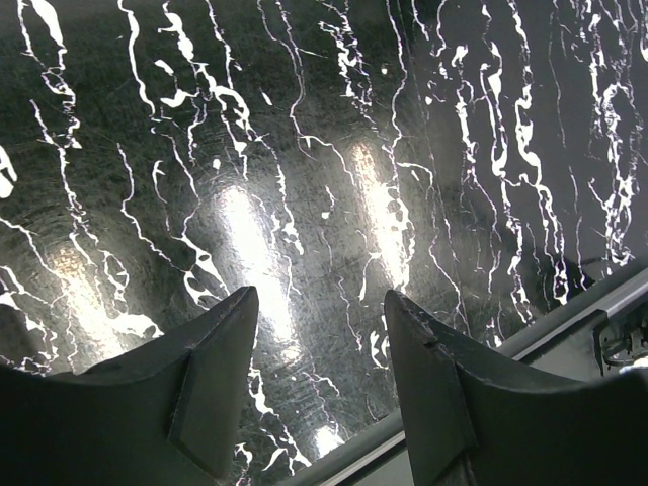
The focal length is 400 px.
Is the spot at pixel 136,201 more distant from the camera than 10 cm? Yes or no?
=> yes
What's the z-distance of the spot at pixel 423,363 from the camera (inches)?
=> Maybe 3.7 in.
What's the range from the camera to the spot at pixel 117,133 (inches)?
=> The depth is 9.7 in.
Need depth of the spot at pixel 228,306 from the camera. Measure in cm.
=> About 11.9 cm.
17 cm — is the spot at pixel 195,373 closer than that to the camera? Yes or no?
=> yes
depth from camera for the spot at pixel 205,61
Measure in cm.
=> The depth is 26.1 cm.
